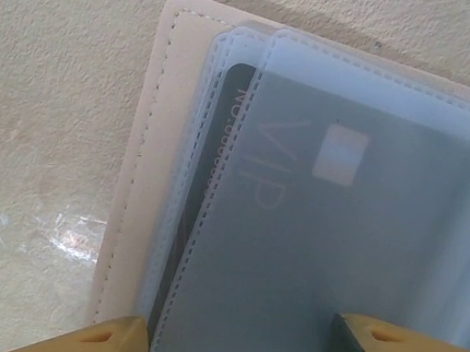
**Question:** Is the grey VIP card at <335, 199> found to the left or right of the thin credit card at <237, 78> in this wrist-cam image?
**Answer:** right

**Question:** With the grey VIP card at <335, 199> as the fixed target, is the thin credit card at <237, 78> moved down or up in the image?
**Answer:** down

